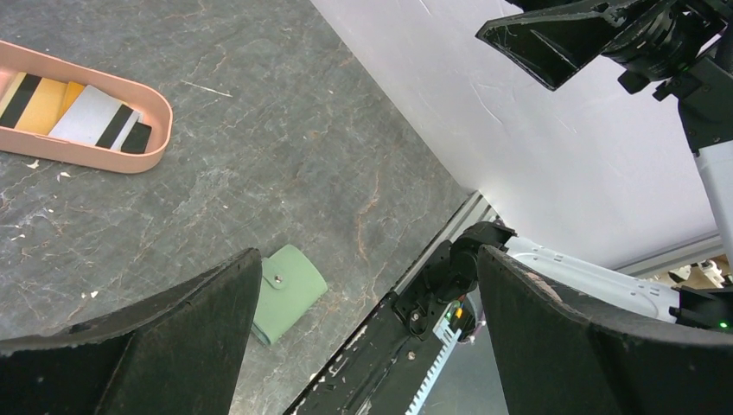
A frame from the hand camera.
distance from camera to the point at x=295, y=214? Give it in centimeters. 51.7 centimeters
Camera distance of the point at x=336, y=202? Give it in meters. 0.573 meters
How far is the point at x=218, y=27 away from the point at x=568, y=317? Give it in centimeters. 67.4 centimeters
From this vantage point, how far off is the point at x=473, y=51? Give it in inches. 27.9 inches
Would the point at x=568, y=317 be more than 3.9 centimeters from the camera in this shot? yes
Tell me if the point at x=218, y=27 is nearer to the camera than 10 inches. no
